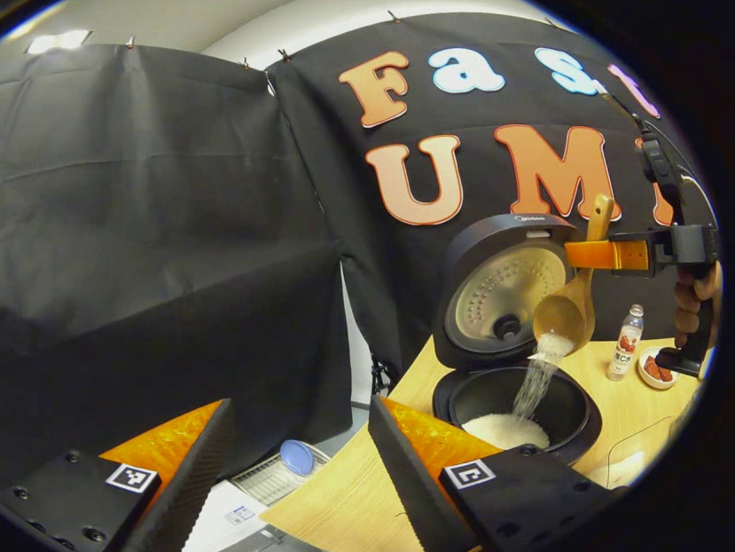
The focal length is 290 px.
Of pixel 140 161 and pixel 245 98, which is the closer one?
pixel 140 161

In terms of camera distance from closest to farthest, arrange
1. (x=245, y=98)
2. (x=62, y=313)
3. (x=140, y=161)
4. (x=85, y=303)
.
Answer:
(x=62, y=313) → (x=85, y=303) → (x=140, y=161) → (x=245, y=98)

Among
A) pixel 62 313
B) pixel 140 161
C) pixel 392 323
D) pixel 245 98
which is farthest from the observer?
pixel 392 323

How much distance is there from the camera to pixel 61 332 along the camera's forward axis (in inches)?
9.87

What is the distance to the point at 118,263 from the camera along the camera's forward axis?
377mm

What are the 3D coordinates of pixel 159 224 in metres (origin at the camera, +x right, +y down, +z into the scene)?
(-0.433, -0.132, 0.473)

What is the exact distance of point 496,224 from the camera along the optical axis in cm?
28.3

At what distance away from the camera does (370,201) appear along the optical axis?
1043 mm

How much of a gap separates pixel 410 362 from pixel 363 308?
0.37m

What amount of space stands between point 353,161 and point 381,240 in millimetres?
366

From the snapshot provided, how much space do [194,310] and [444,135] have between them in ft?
2.90

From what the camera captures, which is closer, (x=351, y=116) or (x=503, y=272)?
(x=503, y=272)

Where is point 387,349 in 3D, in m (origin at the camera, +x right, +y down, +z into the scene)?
(0.098, 0.369, 1.240)

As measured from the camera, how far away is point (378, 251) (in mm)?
1119

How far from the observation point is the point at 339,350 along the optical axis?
47.34 inches

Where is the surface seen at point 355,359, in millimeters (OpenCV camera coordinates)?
(-42, 456, 1312)

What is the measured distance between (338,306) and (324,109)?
3.064 ft

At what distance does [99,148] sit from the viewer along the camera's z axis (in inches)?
13.11

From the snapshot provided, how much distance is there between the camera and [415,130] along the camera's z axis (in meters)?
0.80

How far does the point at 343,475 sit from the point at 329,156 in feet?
3.72

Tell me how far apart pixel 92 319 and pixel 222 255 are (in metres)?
0.36

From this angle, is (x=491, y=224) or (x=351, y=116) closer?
(x=491, y=224)

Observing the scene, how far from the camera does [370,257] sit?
3.707 ft
